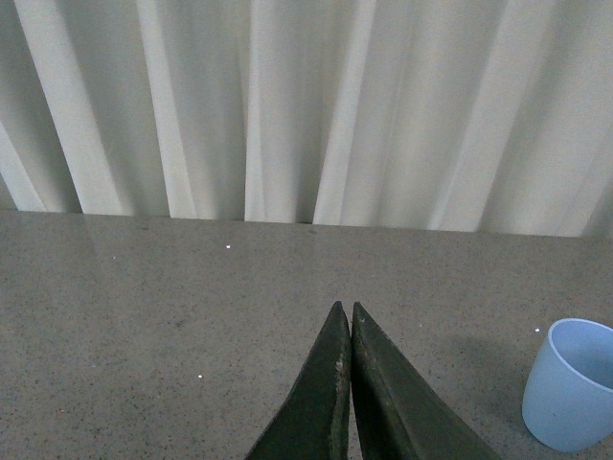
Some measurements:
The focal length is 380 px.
distance from camera to the blue cup located at 573,383? ~29.0 centimeters
Can you tell how far pixel 18,190 is from the camera? ~63.7 centimeters
Give me the direct distance from the blue cup located at 573,383 to pixel 178,63. ~55.3 centimeters
Work out which of pixel 178,63 and pixel 391,224 is closer to the camera. Pixel 178,63
How far do you reckon pixel 391,224 is from pixel 18,190? ~63.8 centimeters
Distance from camera: which is greater, pixel 78,315 or pixel 590,285? Pixel 590,285
Guess how far pixel 83,239 is from the lens. ~60.2 centimeters
How far is pixel 579,111 from me, looking through this camera? ~53.5 centimeters
